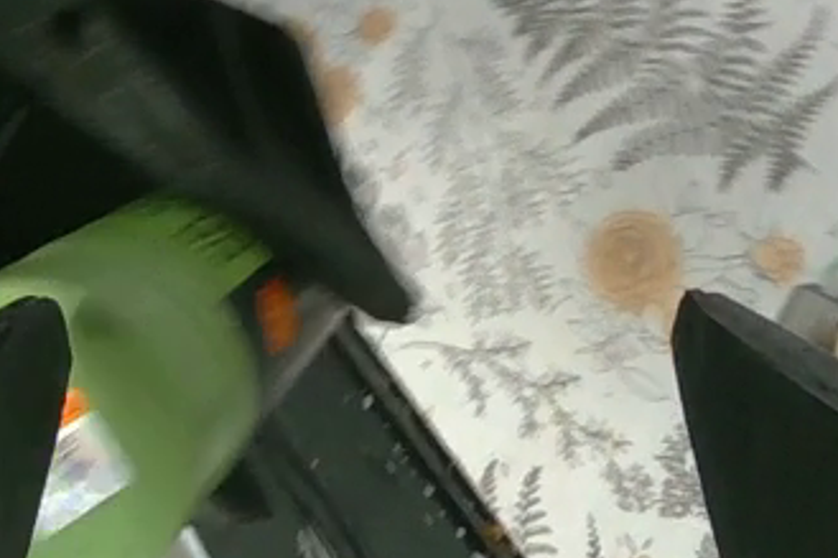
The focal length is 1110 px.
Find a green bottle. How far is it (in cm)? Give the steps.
Position in the image: (194, 327)
Opposite edges: (73, 235), (204, 497)
Size in pixels = √((204 − 73)² + (497 − 235)²) = 293 px
True size ≈ 4.6 cm
Distance = focal length × true size / size in pixels = 1110 × 4.6 / 293 = 17.4 cm
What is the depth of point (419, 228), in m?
0.50
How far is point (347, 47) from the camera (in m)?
0.54
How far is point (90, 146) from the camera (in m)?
0.24
